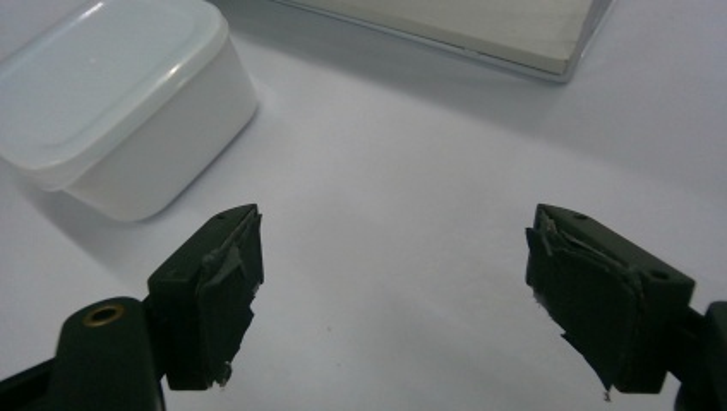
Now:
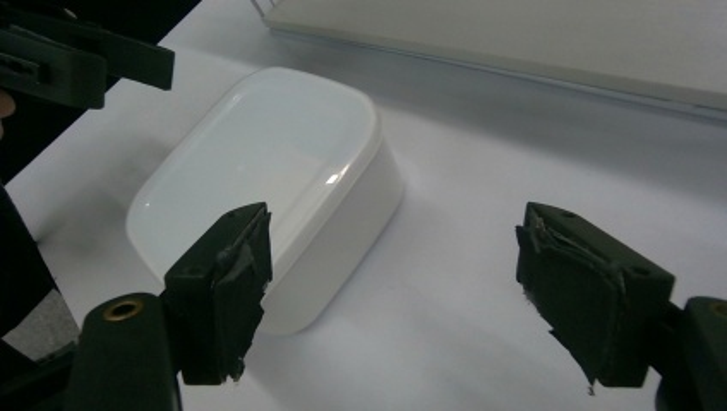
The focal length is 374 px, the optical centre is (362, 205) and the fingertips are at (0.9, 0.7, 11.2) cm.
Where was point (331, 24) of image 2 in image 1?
out of view
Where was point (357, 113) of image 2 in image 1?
[201, 15]
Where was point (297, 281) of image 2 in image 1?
[123, 167]
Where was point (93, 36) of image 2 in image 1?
out of view
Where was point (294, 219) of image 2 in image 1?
[120, 109]
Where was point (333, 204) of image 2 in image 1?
[161, 99]
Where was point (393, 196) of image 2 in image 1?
[243, 108]
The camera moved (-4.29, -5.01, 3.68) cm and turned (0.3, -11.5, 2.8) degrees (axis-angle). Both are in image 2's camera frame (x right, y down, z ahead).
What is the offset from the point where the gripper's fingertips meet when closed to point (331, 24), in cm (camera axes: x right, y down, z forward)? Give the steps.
In image 1: out of view, so can't triangulate
Estimated depth ≈ 30.5 cm
Right of the camera = (x - centre x) · depth / focal length = (331 - 362) · 30.5 / 374 = -2.5 cm
Down from the camera = (y - centre y) · depth / focal length = (24 - 205) · 30.5 / 374 = -14.8 cm
From the fingertips = (right, down, depth) - fingertips = (-2.5, -14.8, 30.5) - (0.9, 0.7, 11.2) = (-3.4, -15.5, 19.3) cm
Between the fingers? no
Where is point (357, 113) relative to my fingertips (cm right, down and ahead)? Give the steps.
In image 1: (201, 15)
Lens distortion: small
Corrected for the turn = (201, 15) rotated by (-0.3, 11.5, -2.8) degrees = (276, 35)
Parallax in x = 276 - 357 = -81 px
Pixels from centre = 276 - 362 = -86 px
Depth = (focal length · move right - pixels from centre · move ahead) / parallax = (374 · (-4.29) - (-86) · 3.68) / (-81) = (-1604.46 - (-316.48)) / (-81) = -1287.98 / (-81) = 15.9 cm
Right of the camera = (x - centre x) · depth / focal length = (357 - 362) · 15.9 / 374 = -0.2 cm
Down from the camera = (y - centre y) · depth / focal length = (113 - 205) · 15.9 / 374 = -3.9 cm
From the fingertips = (right, down, depth) - fingertips = (-0.2, -3.9, 15.9) - (0.9, 0.7, 11.2) = (-1.1, -4.6, 4.7) cm
Between the fingers? no
